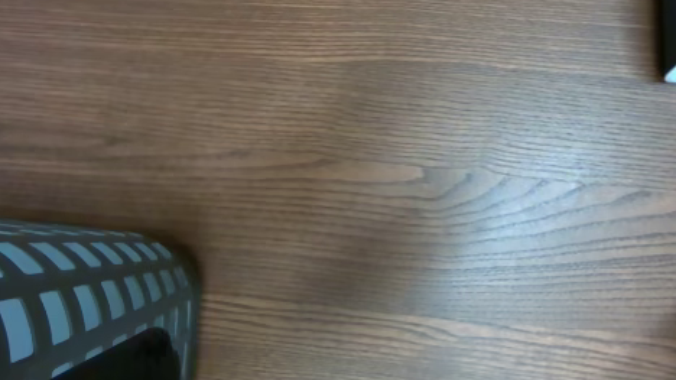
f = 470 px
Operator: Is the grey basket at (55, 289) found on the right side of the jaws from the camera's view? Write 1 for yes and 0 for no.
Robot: 0
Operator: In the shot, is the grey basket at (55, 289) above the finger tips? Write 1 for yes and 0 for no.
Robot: 1.
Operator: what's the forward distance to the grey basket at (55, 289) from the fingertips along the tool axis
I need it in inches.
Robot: 3.7 inches more.
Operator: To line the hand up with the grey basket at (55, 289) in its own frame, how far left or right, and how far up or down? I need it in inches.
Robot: It's 6.1 inches to the left and 2.3 inches down in the gripper's frame.
